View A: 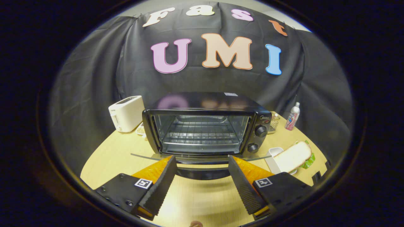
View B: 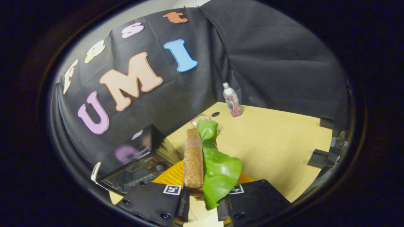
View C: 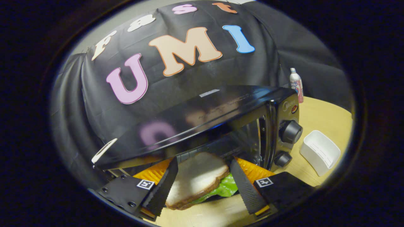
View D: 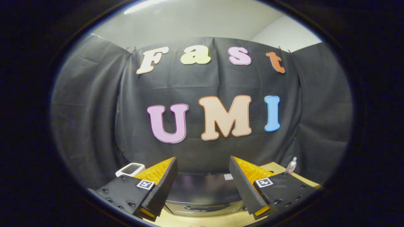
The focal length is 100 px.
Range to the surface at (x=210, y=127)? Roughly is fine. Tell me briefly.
25 in.

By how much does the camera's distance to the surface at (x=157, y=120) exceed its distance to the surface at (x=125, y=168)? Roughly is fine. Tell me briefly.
About 10 in.

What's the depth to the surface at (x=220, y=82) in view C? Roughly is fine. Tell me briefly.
Roughly 22 in from the viewpoint.

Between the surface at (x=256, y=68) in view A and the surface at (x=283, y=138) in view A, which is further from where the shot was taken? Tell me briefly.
The farther one is the surface at (x=256, y=68) in view A.

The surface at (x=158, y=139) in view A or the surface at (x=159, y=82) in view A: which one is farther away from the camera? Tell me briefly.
The farther one is the surface at (x=159, y=82) in view A.

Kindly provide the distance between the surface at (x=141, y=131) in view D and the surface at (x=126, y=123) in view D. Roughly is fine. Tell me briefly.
I'd say 6 in.

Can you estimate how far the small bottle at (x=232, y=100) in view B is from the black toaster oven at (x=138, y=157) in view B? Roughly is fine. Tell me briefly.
My estimate is 17 in.

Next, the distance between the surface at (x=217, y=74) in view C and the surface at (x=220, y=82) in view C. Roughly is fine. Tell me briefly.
Somewhere around 2 in.

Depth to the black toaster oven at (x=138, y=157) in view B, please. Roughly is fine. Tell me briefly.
That's 7 in.

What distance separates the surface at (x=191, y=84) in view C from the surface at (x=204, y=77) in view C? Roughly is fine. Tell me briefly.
Roughly 3 in.

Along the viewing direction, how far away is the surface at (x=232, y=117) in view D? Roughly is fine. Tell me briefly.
Looks like 26 in.

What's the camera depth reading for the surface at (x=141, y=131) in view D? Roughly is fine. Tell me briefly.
Roughly 25 in.

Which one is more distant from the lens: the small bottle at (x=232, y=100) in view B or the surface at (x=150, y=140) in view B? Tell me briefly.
The small bottle at (x=232, y=100) in view B is deeper.

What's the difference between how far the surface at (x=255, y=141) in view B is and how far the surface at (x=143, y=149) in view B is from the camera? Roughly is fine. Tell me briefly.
Roughly 5 in farther from the camera.

